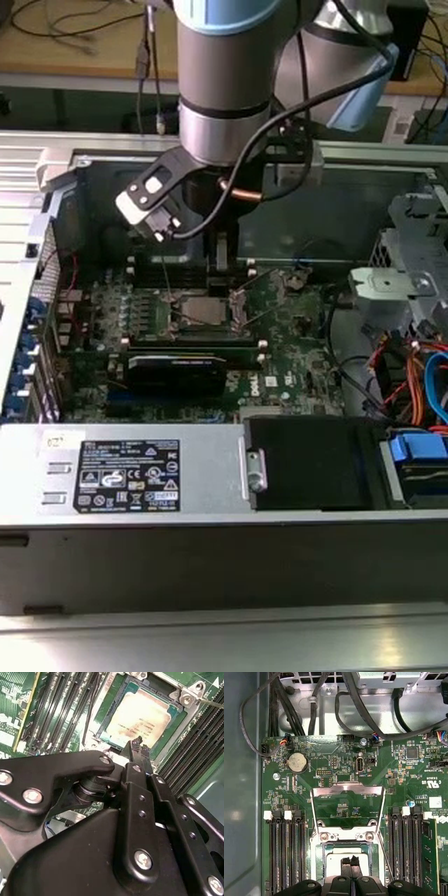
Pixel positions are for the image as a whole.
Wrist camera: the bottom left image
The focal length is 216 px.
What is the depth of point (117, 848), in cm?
6.9
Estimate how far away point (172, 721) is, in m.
0.176
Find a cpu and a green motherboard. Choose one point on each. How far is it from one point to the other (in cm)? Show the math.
Cpu: pixel (143, 717), depth ~ 17.0 cm
Green motherboard: pixel (5, 711), depth ~ 17.6 cm
Difference in the image plane ~ 11.3 cm
Depth difference = 17.6 - 17.0 = 0.6 cm
Distance = sqrt(difference in the image plane**2 + depth difference**2) = sqrt(11.3**2 + 0.6**2) = 11.3 cm
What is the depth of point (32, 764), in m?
0.085
